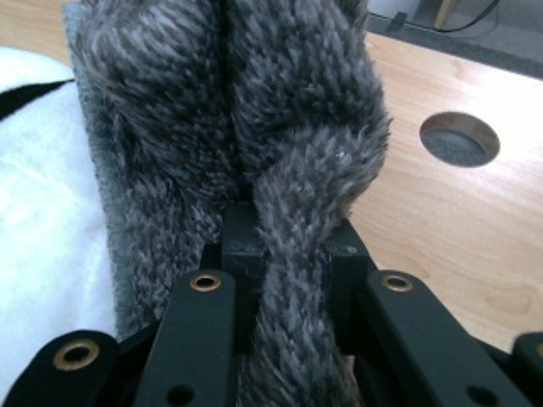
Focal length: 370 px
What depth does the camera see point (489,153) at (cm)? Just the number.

25.2

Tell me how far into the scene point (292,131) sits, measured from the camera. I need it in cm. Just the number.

8.5

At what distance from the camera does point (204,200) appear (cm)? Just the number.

10.0

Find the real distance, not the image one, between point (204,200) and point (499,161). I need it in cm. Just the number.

21.8

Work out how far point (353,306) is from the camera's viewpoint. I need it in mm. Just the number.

77

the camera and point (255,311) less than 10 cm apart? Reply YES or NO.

YES

